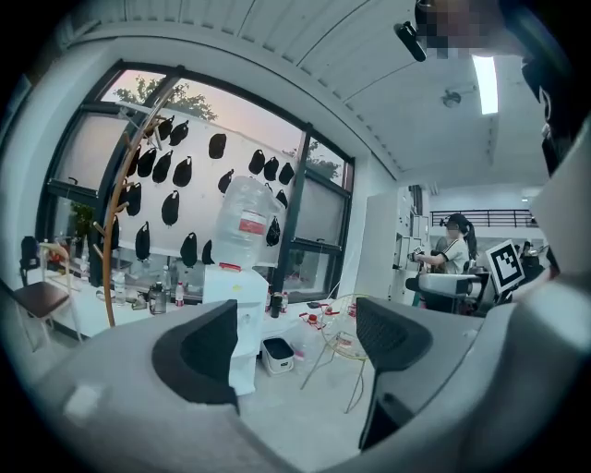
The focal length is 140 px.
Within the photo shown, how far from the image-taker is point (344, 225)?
6.404 feet

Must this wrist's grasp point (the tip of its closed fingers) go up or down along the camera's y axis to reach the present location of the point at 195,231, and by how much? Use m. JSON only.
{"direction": "up", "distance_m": 0.072}

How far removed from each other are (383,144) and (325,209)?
5.383 feet

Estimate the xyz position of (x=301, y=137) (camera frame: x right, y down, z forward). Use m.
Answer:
(0.046, -1.223, 1.575)

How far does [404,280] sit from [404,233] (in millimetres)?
709

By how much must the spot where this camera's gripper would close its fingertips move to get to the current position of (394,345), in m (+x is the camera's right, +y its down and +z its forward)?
(0.043, 0.006, -0.057)

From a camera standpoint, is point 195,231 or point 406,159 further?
point 406,159

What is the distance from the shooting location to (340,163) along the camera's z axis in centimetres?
204.1

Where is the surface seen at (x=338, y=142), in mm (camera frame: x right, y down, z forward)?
(603, -1355, 1836)

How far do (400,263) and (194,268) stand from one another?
225.6cm

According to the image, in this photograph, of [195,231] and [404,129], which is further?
[404,129]

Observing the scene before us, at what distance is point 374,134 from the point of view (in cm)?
179.1

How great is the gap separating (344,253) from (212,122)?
7.199ft

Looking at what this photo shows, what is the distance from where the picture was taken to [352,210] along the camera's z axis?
1966 mm

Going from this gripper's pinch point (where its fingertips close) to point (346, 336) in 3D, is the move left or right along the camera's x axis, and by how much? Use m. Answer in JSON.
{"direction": "right", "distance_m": 0.432}

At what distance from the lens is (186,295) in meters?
0.97

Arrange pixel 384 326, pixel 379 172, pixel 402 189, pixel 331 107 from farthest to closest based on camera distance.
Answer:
pixel 402 189 > pixel 379 172 > pixel 331 107 > pixel 384 326

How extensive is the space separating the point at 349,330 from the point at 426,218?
6.908ft

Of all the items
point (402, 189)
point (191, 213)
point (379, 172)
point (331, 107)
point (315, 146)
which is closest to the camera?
point (191, 213)

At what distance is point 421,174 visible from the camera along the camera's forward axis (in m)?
2.16

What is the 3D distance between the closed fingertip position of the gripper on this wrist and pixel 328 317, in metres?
1.24

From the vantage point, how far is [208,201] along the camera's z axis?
3.487 feet

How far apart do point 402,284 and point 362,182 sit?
1.57 m

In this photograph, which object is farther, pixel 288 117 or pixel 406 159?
pixel 406 159

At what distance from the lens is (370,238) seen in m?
1.66

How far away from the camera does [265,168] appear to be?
4.378ft

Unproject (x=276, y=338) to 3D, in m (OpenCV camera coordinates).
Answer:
(-0.186, 0.916, 1.052)
